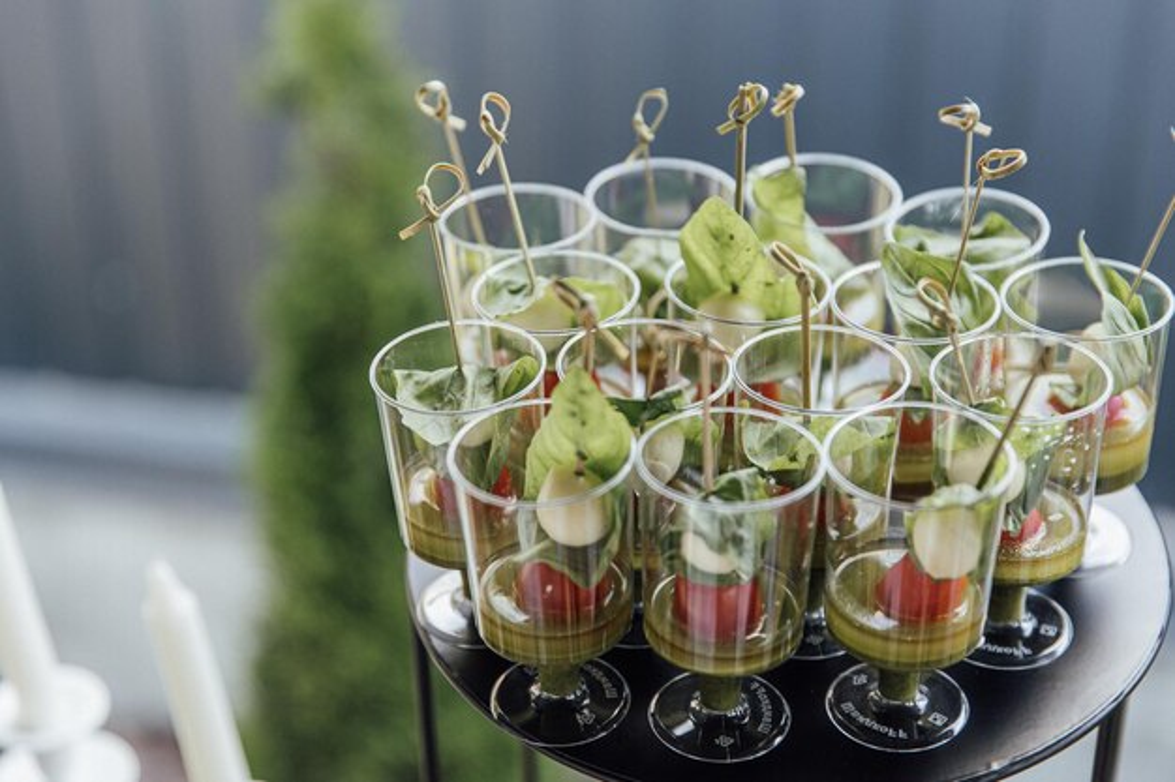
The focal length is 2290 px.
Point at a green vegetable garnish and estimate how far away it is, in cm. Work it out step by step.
Position in the image: (1119, 323)
Edges: (1083, 231), (1136, 385)
Size in pixels = sqrt((1136 - 1083)^2 + (385 - 231)^2) = 163 px
Real size: about 5.2 cm
Depth = focal length * real size / size in pixels = 2290 * 5.2 / 163 = 73.1 cm
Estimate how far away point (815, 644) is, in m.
0.73
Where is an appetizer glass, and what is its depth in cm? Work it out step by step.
Position in the image: (723, 584)
Edges: (723, 407), (723, 760)
Size in pixels = 760 - 407 = 353 px
Real size: about 10.4 cm
Depth = focal length * real size / size in pixels = 2290 * 10.4 / 353 = 67.5 cm
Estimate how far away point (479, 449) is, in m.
0.69
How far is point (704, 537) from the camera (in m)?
0.65
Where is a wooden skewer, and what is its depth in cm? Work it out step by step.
Position in the image: (436, 239)
Edges: (434, 164), (458, 366)
Size in pixels = sqrt((458 - 434)^2 + (366 - 164)^2) = 203 px
Real size: about 6.2 cm
Depth = focal length * real size / size in pixels = 2290 * 6.2 / 203 = 69.9 cm
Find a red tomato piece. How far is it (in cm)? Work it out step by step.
Position in the image: (556, 593)
Edges: (515, 586), (603, 602)
Size in pixels = sqrt((603 - 515)^2 + (602 - 586)^2) = 89 px
Real size: about 2.7 cm
Depth = focal length * real size / size in pixels = 2290 * 2.7 / 89 = 69.5 cm
